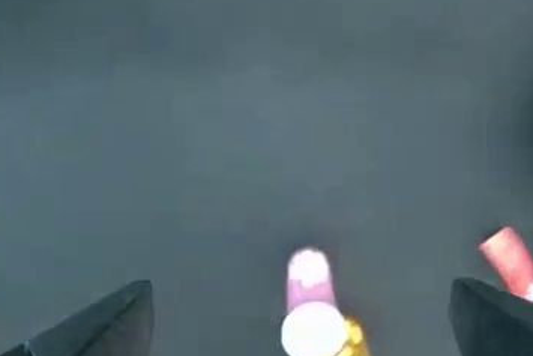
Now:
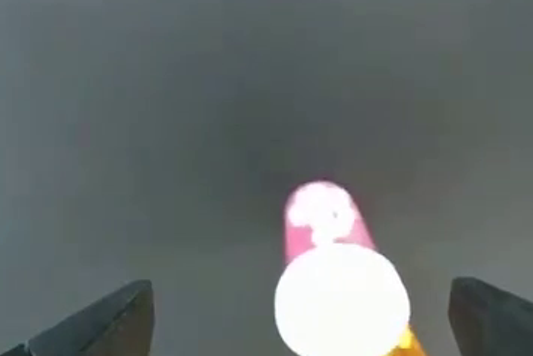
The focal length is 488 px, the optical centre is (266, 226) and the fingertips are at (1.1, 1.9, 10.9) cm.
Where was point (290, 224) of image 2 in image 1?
[289, 277]
